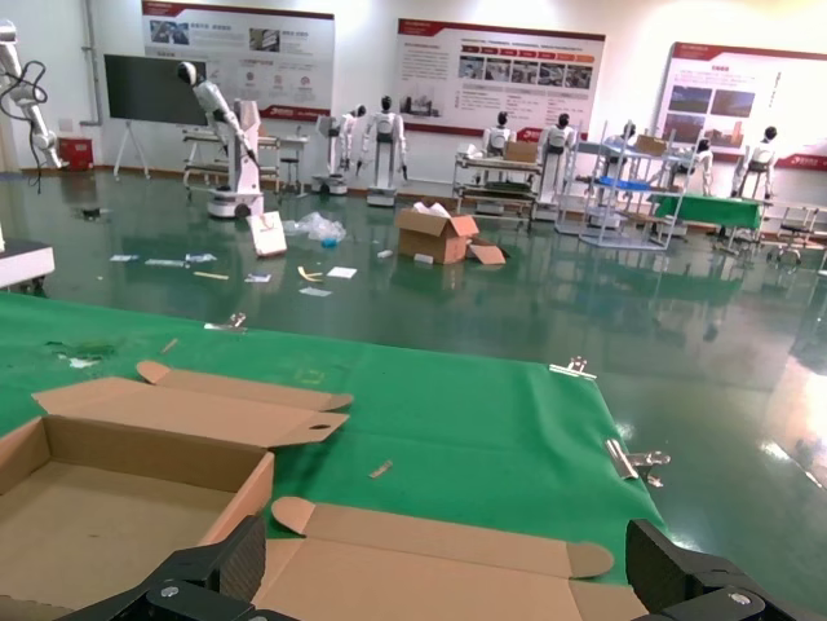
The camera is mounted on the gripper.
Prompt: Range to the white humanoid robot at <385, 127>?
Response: around 614.9 cm

